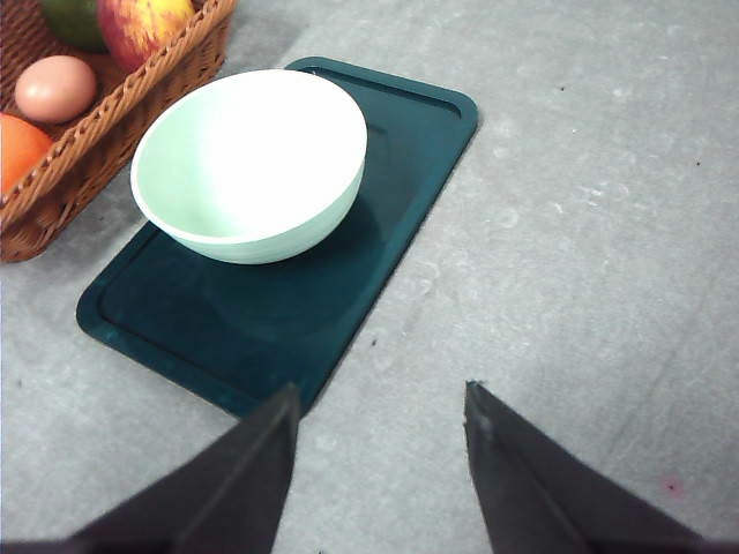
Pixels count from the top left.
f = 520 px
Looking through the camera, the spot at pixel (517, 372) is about 28 cm away.
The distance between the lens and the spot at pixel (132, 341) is 30 cm.
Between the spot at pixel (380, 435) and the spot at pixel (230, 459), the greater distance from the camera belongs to the spot at pixel (380, 435).
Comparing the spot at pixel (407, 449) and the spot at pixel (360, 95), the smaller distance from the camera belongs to the spot at pixel (407, 449).
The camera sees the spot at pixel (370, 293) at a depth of 30 cm.
